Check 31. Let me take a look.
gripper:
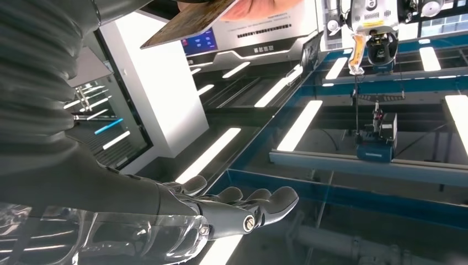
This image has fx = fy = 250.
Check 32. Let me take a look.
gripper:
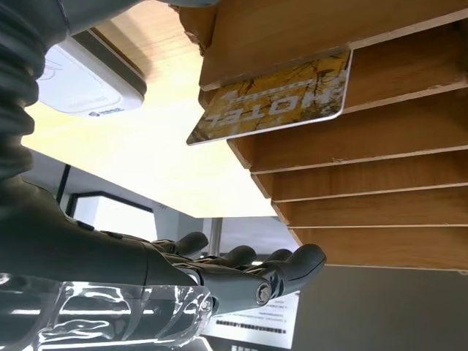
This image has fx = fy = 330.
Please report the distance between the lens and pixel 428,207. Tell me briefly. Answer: About 0.14 m from the camera.
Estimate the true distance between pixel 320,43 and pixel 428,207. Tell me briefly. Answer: Somewhere around 0.09 m.
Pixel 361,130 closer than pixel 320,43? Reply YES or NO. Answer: NO
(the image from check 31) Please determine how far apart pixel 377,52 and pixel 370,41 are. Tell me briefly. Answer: 0.11 m
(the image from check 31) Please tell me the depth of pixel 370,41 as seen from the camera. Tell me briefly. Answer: Approximately 1.83 m.
